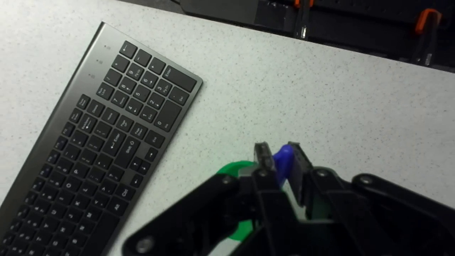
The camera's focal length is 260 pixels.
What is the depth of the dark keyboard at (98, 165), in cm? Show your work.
Real span: about 13.7 cm
Edge pixels: (41, 133), (142, 189)
Span in pixels = sqrt((142 - 41)^2 + (189 - 133)^2) = 115 px
Depth = focal length * real span / span in pixels = 260 * 13.7 / 115 = 31.0 cm
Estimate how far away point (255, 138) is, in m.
0.333
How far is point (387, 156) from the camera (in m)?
0.334
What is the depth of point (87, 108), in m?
0.312
